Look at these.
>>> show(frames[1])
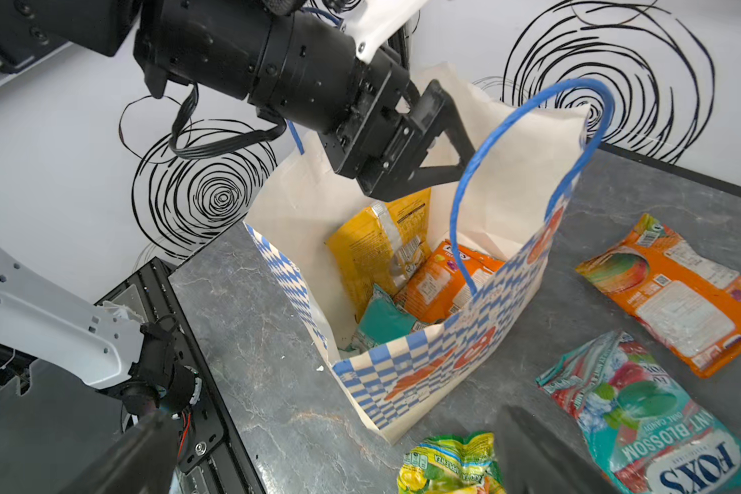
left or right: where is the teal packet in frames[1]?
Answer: Right
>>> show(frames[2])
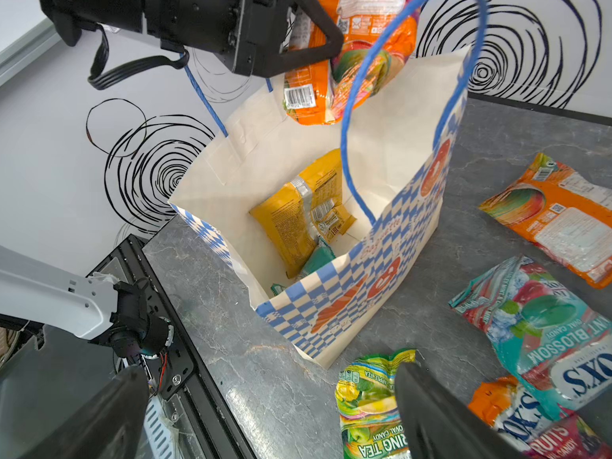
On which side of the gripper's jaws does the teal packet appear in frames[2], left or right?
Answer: Right
